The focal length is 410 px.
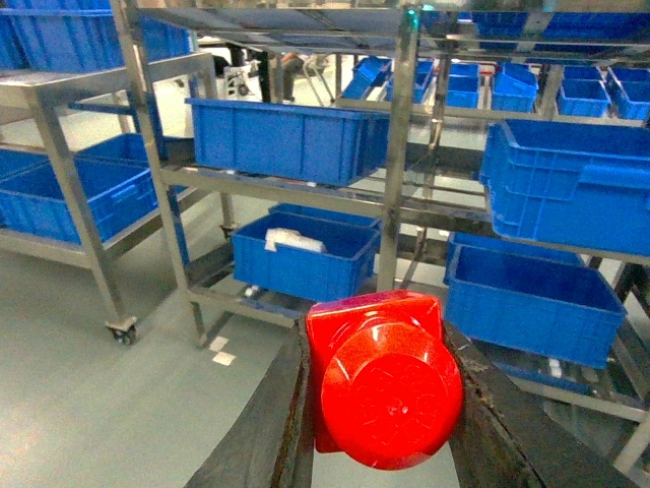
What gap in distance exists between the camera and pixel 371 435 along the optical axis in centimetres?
7.6

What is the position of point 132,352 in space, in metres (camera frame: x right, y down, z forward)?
(-0.714, 0.351, 1.469)

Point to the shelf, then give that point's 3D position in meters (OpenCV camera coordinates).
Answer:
(398, 153), at (0.142, -0.214, 0.855)

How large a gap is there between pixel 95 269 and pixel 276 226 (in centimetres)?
62.4

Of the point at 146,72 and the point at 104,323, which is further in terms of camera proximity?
the point at 104,323

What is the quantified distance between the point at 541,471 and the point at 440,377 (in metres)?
0.02

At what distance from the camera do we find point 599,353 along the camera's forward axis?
1045 mm

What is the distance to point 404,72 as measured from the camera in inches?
30.97

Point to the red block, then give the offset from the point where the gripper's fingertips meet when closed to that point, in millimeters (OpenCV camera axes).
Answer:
(381, 377), offset (0, -1, -27)

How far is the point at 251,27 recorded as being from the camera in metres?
1.07

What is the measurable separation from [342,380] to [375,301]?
0.073 feet

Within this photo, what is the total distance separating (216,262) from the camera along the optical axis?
1.49m

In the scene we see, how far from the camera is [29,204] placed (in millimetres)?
1334

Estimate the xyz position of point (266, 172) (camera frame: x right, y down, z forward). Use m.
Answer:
(-0.167, -0.213, 1.057)

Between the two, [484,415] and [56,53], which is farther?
[56,53]

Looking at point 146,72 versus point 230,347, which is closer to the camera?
point 146,72

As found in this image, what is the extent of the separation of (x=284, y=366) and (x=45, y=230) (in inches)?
63.91

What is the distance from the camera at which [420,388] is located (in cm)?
7.4

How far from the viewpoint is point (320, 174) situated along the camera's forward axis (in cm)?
100.6
